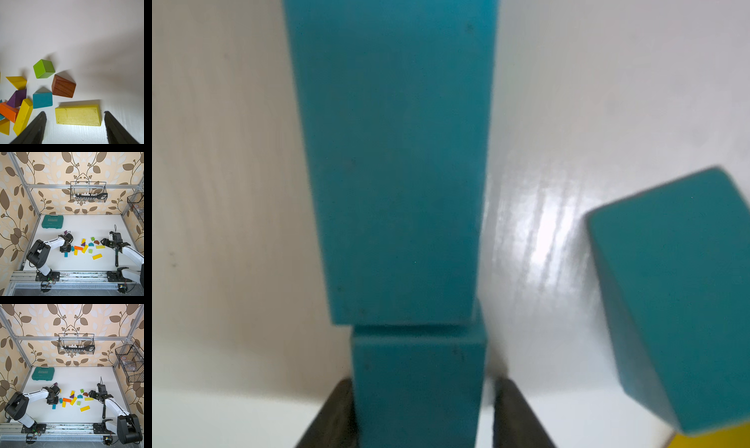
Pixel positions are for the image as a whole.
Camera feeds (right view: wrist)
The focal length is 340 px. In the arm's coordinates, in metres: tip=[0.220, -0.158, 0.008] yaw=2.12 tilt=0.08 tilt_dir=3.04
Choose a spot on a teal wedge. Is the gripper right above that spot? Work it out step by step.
Teal wedge: pixel (716, 303)
Going straight down, the gripper lands at: (427, 396)
Offset right in the image ≈ 0.055 m
Offset up in the image ≈ 0.042 m
Image right, in the arm's axes = (cos(yaw), sin(yaw)) = (cos(2.12), sin(2.12)) = (-0.522, 0.853)
Image up, in the arm's axes = (-sin(yaw), cos(yaw)) = (-0.853, -0.522)
Move = offset right × image right + offset up × image up = 0.055 × (-0.522, 0.853) + 0.042 × (-0.853, -0.522) = (-0.065, 0.025) m
Target = tip + move = (0.220, -0.158) + (-0.065, 0.025) = (0.155, -0.133) m
Distance to move = √((-0.065)² + 0.025²) = 0.070 m
Lined up (within 0.02 m)? 0.070 ≥ 0.02, so no
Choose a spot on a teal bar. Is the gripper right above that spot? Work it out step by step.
Teal bar: pixel (415, 401)
Going straight down, the gripper lands at: (427, 396)
Offset right in the image ≈ -0.004 m
Offset up in the image ≈ 0.015 m
Image right, in the arm's axes = (cos(yaw), sin(yaw)) = (cos(2.12), sin(2.12)) = (-0.522, 0.853)
Image up, in the arm's axes = (-sin(yaw), cos(yaw)) = (-0.853, -0.522)
Move = offset right × image right + offset up × image up = -0.004 × (-0.522, 0.853) + 0.015 × (-0.853, -0.522) = (-0.011, -0.011) m
Target = tip + move = (0.220, -0.158) + (-0.011, -0.011) = (0.209, -0.169) m
Distance to move = √((-0.011)² + (-0.011)²) = 0.016 m
Lined up (within 0.02 m)? 0.016 < 0.02, so yes
